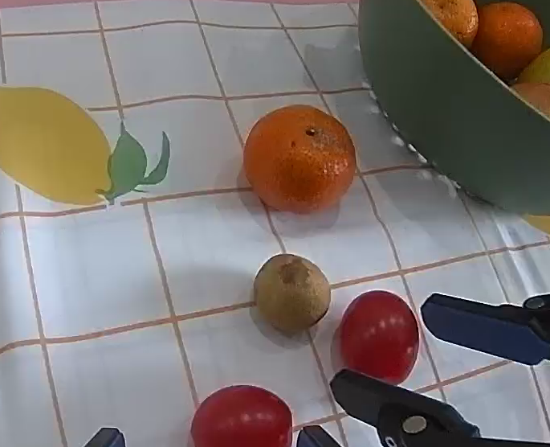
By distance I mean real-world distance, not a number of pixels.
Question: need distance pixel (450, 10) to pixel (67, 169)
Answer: ~0.222 m

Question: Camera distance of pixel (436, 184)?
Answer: Estimated at 0.281 m.

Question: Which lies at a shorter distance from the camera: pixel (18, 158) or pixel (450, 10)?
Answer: That would be pixel (18, 158).

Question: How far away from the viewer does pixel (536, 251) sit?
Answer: I'd estimate 0.282 m.

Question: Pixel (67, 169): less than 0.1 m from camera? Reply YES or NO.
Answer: NO

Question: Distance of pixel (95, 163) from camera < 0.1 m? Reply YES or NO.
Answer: NO

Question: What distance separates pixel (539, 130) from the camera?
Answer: Roughly 0.211 m from the viewpoint.

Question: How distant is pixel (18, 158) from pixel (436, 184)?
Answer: roughly 0.188 m

